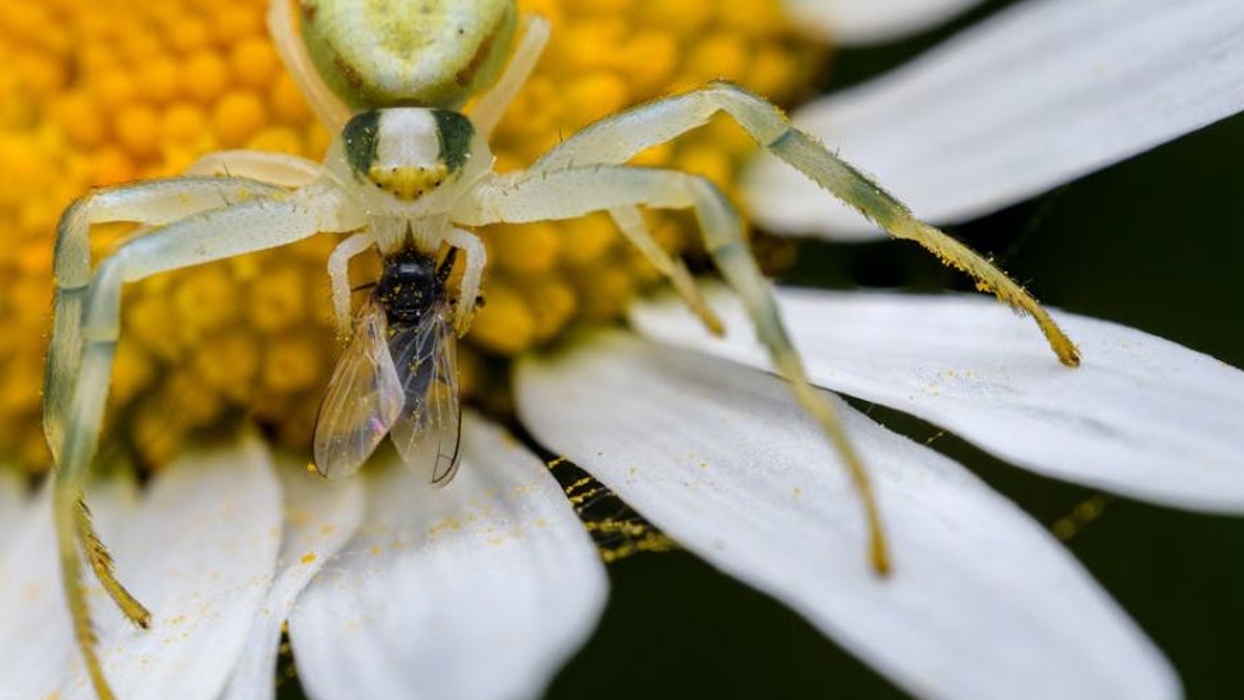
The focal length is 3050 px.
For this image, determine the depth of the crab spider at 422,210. Approximately 0.049 m.
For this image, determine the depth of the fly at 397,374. Approximately 0.047 m.
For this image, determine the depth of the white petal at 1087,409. Approximately 0.044 m.
